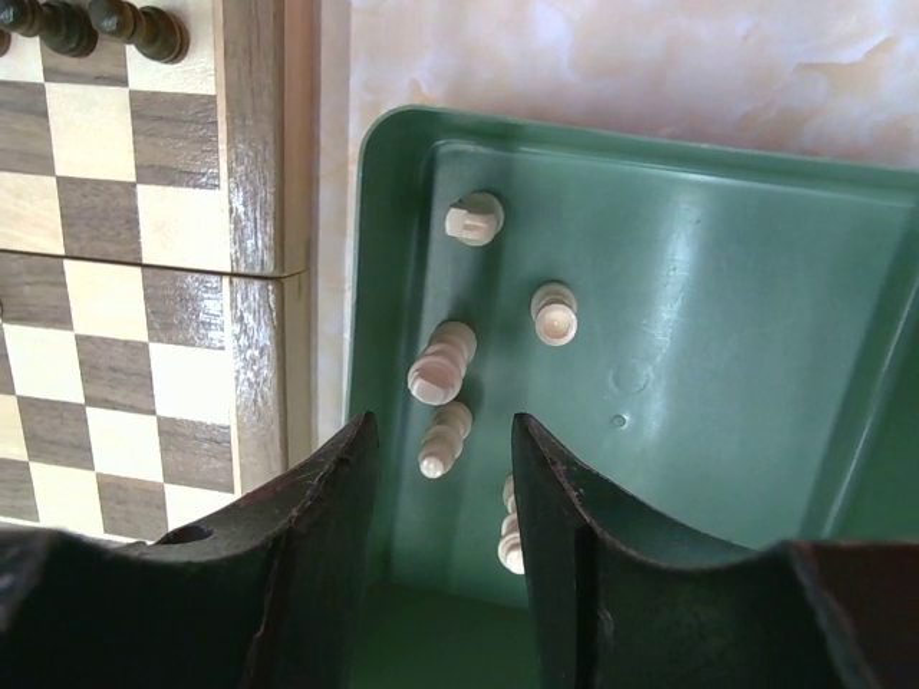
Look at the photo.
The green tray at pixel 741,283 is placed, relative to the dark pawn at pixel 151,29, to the right in this shot.
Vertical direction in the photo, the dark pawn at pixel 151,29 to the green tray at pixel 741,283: down.
